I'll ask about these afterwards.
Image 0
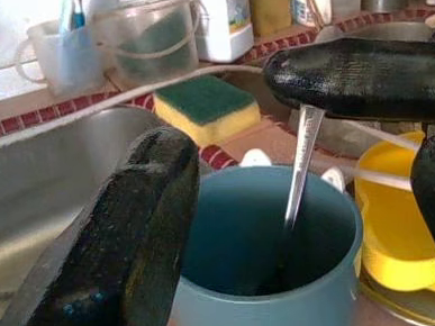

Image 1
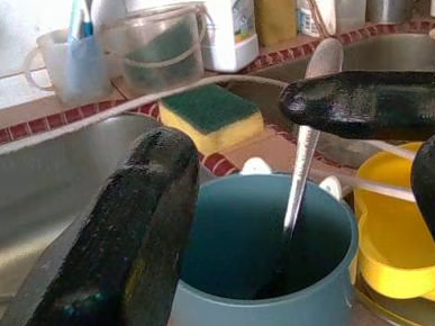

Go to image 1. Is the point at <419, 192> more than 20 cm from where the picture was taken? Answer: Nope
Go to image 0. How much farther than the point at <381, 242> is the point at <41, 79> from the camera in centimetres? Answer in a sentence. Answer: It's 35.1 cm farther away.
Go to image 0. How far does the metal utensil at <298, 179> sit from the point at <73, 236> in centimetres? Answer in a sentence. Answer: They're about 14.2 cm apart.
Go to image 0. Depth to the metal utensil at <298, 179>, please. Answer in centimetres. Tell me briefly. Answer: 19.9 cm from the camera.
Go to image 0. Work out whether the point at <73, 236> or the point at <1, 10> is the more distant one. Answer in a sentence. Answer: The point at <1, 10> lies farther out.
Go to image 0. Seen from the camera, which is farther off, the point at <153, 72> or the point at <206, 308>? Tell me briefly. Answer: Looks like the point at <153, 72>.
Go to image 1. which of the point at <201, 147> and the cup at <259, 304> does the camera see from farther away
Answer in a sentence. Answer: That would be the point at <201, 147>.
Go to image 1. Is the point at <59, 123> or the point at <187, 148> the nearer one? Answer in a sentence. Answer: The point at <187, 148> sits closer.
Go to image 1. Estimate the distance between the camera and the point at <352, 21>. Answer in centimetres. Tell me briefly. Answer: 70.5 cm from the camera.
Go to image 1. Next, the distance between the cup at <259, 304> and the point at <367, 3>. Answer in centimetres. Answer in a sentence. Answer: The distance is about 69.4 cm.
